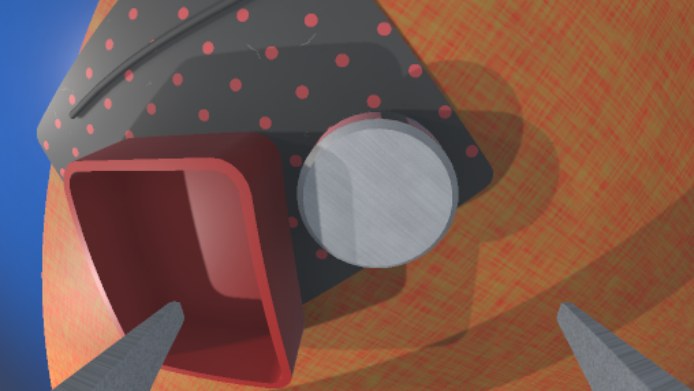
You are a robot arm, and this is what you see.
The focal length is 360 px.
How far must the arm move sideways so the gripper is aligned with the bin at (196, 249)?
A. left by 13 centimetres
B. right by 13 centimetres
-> A
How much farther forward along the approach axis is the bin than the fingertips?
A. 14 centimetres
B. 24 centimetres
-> A
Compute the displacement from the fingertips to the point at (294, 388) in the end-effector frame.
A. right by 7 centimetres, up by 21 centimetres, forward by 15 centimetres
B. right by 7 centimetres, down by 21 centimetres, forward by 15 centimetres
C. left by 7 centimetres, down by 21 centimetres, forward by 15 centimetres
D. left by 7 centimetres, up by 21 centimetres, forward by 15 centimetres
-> C
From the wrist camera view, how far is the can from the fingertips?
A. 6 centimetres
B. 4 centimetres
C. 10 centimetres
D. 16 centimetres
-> C
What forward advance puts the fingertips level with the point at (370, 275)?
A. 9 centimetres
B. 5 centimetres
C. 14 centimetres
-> C
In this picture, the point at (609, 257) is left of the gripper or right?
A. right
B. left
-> A
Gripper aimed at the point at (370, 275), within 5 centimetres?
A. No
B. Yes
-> A
